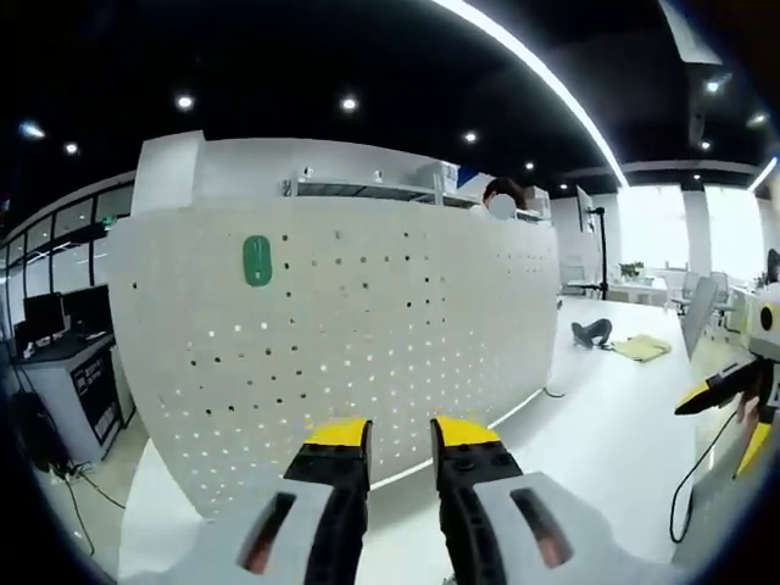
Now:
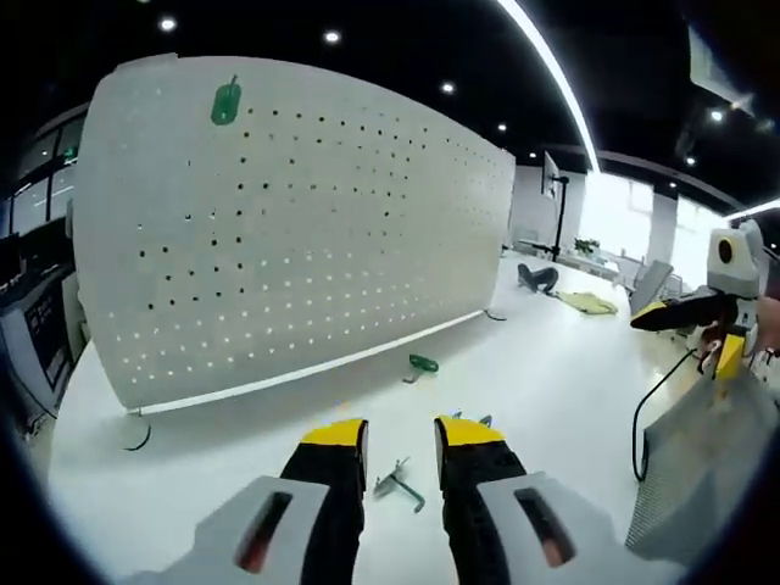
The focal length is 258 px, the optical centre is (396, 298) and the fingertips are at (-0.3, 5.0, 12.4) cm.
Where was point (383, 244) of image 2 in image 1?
[431, 349]
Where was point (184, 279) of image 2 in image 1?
[242, 388]
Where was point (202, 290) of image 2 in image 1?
[262, 397]
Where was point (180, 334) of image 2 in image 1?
[243, 436]
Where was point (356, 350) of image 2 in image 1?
[421, 455]
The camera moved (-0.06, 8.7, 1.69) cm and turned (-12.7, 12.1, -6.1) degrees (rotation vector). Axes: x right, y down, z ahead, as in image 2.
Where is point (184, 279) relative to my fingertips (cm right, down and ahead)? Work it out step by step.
In image 1: (242, 388)
Lens distortion: too large to triangulate
Depth by eye ≈ 18.1 cm
Right of the camera ≈ -19.9 cm
Down from the camera ≈ -1.8 cm
From the fingertips = (right, down, depth) - fingertips = (-19.9, -1.8, 18.1) - (-0.3, 5.0, 12.4) = (-19.6, -6.8, 5.7) cm
Would closing now pinch that exact spot? no
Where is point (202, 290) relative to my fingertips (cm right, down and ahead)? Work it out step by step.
In image 1: (262, 397)
Lens distortion: too large to triangulate
Depth by eye ≈ 19.7 cm
Right of the camera ≈ -18.6 cm
Down from the camera ≈ -0.7 cm
From the fingertips = (right, down, depth) - fingertips = (-18.6, -0.7, 19.7) - (-0.3, 5.0, 12.4) = (-18.3, -5.7, 7.3) cm
Would closing now pinch that exact spot? no
